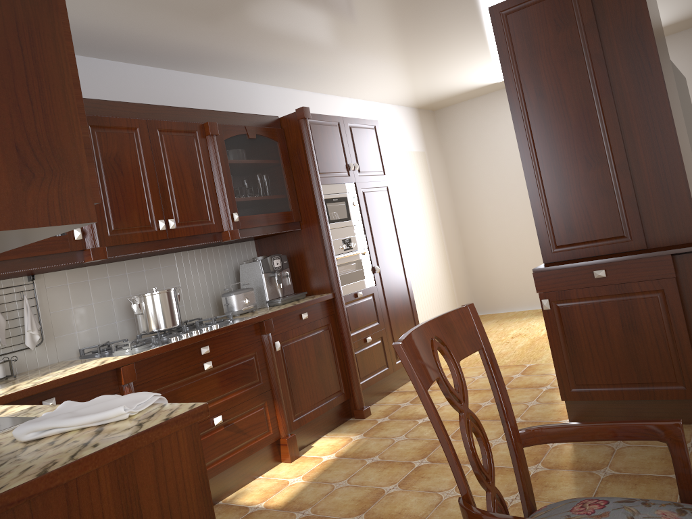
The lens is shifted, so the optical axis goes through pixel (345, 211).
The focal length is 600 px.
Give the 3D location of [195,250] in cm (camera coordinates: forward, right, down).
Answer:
(378, -95, 24)

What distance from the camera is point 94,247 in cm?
270

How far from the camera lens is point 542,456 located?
2.68 meters

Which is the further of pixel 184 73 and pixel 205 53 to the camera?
pixel 184 73

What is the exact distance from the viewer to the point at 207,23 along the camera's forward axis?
330 centimetres

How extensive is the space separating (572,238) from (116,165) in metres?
2.30

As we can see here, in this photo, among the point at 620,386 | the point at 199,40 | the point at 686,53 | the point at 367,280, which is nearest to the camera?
the point at 620,386

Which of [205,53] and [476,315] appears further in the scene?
[205,53]

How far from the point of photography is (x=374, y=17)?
3704 millimetres

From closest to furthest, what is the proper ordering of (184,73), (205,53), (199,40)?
(199,40) < (205,53) < (184,73)

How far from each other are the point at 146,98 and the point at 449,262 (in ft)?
13.1

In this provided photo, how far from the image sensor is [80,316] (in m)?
3.09

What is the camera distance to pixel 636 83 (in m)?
2.85

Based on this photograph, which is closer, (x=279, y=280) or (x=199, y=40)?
(x=199, y=40)

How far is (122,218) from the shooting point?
2.87m

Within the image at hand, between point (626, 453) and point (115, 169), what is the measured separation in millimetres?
2637

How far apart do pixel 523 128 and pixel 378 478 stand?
189cm

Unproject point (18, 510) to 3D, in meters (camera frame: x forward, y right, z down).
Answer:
(1.02, -0.56, 0.51)

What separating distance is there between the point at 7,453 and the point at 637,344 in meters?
2.54

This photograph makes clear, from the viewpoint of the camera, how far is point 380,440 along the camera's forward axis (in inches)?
131

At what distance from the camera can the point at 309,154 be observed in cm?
388

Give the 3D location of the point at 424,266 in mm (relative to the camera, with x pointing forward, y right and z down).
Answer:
(6175, 814, 567)

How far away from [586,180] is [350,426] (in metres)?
2.01
